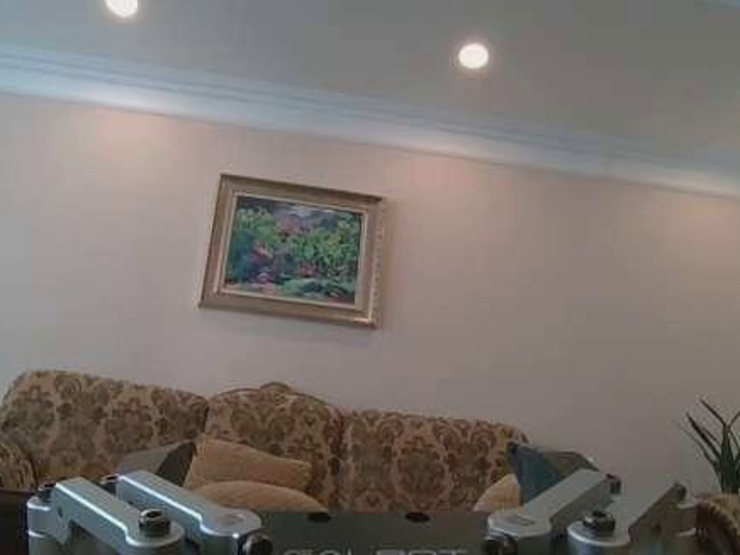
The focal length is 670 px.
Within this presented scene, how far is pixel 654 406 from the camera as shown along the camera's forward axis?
3115 mm

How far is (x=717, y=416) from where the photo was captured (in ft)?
9.664

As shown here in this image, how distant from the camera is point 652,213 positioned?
3.495 m

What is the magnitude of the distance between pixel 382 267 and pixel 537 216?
84.1 cm

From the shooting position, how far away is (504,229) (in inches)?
129.77

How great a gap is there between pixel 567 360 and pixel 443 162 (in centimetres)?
112.7

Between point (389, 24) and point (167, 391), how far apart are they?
5.785 ft

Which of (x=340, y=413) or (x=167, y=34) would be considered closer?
(x=340, y=413)

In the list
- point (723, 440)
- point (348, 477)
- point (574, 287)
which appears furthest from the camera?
point (574, 287)

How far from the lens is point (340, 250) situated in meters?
3.071

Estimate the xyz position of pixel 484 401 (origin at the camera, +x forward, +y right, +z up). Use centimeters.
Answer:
(296.6, 50.4, -54.9)

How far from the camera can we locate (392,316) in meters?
3.027

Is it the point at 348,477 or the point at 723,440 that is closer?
the point at 348,477

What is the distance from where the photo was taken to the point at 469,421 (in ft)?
8.670

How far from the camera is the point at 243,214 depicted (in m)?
3.039

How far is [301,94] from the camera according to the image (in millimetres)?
3285

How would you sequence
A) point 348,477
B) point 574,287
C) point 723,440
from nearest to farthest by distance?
point 348,477 → point 723,440 → point 574,287

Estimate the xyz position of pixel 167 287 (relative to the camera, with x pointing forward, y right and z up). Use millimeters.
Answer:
(2870, -890, -45)

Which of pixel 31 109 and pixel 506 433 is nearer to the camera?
pixel 506 433

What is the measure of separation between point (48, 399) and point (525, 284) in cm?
213.9

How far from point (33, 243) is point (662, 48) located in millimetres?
2819

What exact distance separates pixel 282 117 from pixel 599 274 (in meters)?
1.719

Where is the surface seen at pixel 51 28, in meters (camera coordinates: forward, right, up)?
(2.953, -1.447, 1.138)
